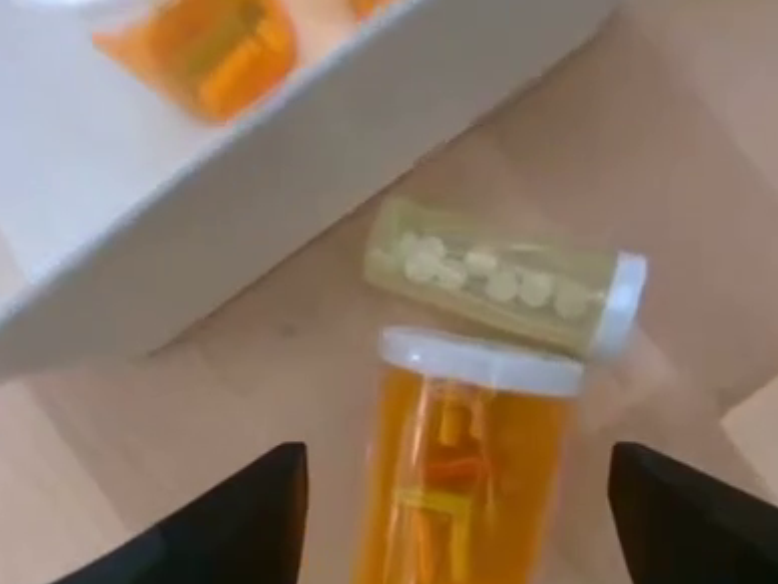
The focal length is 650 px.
Between the white cap located at [616, 326] and the translucent orange bottle located at [478, 396], which has the smaller pixel column number, counting from the image's left edge: the translucent orange bottle located at [478, 396] or the white cap located at [616, 326]?
Answer: the translucent orange bottle
If the screen darkens row by row starting at the bottom, which of the white cap located at [616, 326] or the yellow-orange bottle located at [205, 47] goes dark first?
Answer: the white cap
If the translucent orange bottle located at [478, 396] were stacked directly on top of the yellow-orange bottle located at [205, 47], which way would the translucent orange bottle located at [478, 396] have to shift sideways in the image: right or left?
Answer: left
To increase the gap between the yellow-orange bottle located at [205, 47] and the white cap located at [616, 326] by moving only the yellow-orange bottle located at [205, 47], do I sweep it right or left in the image?
Answer: left
